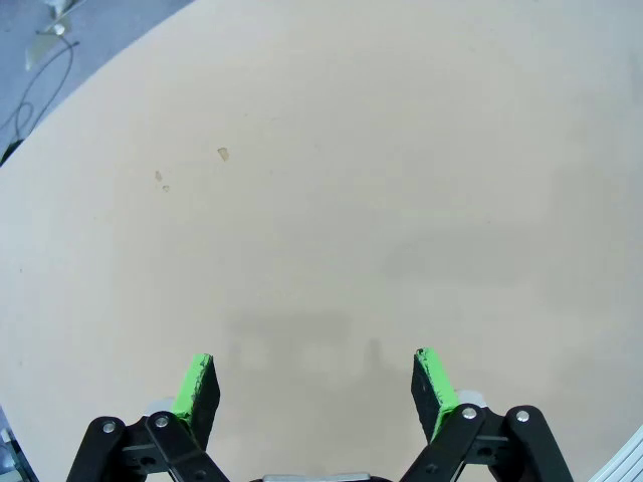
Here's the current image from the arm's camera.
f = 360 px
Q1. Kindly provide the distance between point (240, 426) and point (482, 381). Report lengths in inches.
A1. 7.2 inches.

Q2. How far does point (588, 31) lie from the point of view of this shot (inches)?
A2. 9.7 inches.

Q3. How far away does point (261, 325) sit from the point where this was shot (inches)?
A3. 10.5 inches.

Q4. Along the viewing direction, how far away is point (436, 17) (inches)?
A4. 10.6 inches.

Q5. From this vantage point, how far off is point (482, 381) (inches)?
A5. 9.2 inches.

